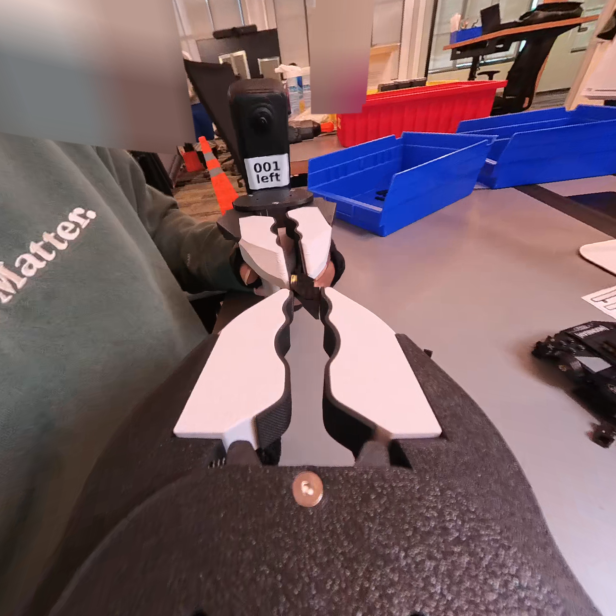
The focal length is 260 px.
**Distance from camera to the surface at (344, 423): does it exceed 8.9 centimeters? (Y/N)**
N

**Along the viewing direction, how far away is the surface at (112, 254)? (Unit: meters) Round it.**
around 0.20 meters

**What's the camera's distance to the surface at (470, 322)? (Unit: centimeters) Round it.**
around 28 centimeters

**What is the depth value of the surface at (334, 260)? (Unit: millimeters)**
around 247 millimeters

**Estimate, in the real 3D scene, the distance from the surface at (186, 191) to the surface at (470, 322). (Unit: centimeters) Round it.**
around 425 centimeters

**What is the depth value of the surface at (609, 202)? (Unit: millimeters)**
around 447 millimeters

